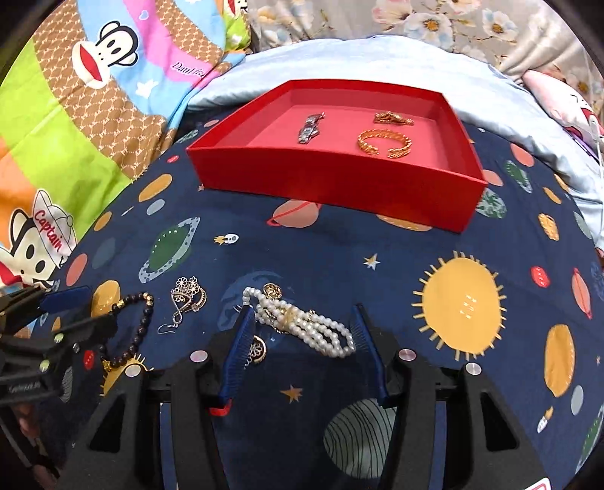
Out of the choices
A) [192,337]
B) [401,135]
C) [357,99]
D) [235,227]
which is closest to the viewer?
[192,337]

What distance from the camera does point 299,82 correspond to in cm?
29.5

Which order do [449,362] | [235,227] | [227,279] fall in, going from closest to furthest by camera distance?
[449,362]
[227,279]
[235,227]

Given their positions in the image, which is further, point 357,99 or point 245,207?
point 357,99

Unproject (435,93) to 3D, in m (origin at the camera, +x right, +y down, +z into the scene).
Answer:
(0.185, -0.226, 0.231)

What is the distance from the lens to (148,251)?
18.0 centimetres

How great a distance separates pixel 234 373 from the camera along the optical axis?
0.073 meters

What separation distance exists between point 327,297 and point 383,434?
0.087 metres

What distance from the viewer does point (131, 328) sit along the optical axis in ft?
0.452

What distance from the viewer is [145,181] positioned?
0.872ft

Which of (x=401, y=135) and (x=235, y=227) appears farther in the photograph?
(x=401, y=135)

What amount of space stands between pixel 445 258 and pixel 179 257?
199 mm

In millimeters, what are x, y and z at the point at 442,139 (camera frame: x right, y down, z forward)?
(173, -143, 228)

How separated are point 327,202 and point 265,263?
0.067 meters

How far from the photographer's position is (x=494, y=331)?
0.341 ft

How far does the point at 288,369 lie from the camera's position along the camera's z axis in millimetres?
116

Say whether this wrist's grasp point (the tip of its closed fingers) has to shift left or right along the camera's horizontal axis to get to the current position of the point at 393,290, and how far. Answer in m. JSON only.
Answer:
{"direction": "right", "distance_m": 0.053}

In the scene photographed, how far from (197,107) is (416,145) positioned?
43.1 cm

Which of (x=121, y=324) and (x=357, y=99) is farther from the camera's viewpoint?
(x=357, y=99)

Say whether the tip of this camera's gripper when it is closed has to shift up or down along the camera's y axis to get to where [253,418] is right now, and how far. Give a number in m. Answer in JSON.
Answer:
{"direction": "down", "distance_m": 0.052}

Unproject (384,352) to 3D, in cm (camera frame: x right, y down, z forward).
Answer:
(2.9, 3.6, 7.6)

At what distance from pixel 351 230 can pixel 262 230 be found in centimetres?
6.6

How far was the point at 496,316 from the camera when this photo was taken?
0.108 metres

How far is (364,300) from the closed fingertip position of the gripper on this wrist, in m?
0.036

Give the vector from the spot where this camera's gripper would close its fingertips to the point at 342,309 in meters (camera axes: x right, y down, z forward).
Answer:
(0.022, -0.004, 0.003)

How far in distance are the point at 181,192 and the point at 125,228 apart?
81mm

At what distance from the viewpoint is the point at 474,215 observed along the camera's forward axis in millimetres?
155
